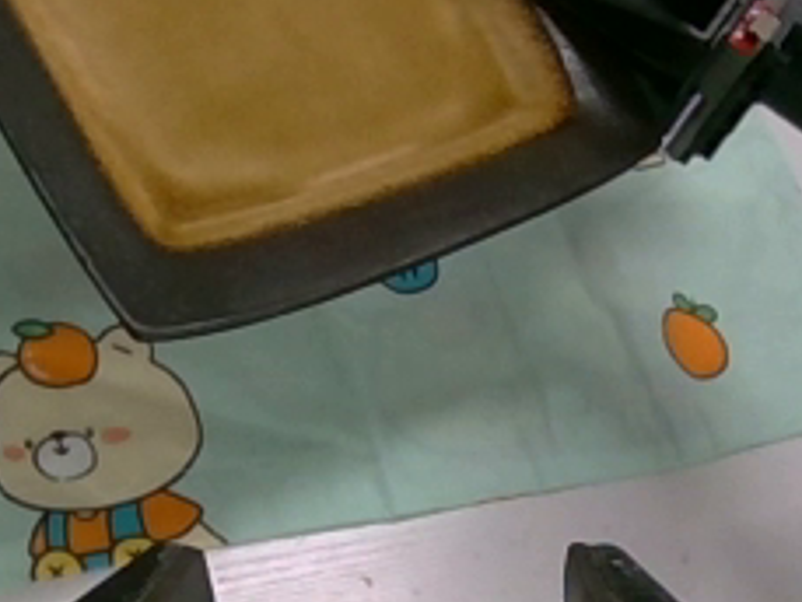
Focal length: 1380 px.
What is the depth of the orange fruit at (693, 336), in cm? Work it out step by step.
True span ≈ 3.7 cm
Edge pixels: (677, 295), (709, 377)
Span in the image = sqrt((709 - 677)^2 + (377 - 295)^2) = 88 px
Distance = focal length * true span / span in the image = 1380 * 3.7 / 88 = 58.0 cm
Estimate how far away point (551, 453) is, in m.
0.508
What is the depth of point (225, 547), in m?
0.435
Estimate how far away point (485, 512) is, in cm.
48.5
